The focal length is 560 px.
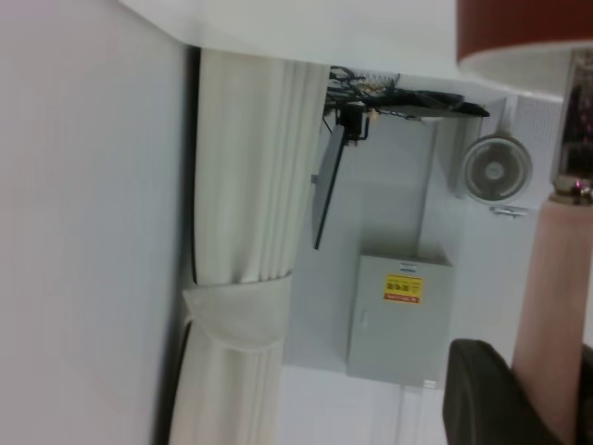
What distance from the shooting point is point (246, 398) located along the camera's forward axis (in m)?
0.970

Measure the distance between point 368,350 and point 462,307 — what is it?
80.3cm

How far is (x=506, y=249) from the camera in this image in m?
4.072

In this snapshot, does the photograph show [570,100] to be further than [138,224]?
No

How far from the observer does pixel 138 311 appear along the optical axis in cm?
78.1

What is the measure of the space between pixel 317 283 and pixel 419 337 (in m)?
0.881

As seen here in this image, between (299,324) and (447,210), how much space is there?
144.0 centimetres

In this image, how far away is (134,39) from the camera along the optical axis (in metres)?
0.630

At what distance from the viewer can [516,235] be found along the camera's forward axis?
13.281 ft

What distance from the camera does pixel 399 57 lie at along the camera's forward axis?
61.6 centimetres

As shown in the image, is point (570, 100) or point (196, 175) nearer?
point (570, 100)

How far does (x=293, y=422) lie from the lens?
14.810 ft

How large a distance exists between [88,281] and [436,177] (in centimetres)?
378.0

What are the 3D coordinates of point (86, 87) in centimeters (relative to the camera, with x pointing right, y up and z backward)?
(-19.1, 13.1, -53.1)

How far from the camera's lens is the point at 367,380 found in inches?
173.65

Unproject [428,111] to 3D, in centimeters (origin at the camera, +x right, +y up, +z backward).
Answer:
(49.3, 41.6, -203.7)

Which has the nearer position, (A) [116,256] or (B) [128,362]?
(A) [116,256]

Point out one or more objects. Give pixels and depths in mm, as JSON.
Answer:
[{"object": "pink handle", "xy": [554, 305], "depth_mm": 103}, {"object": "cup", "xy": [523, 28], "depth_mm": 90}]
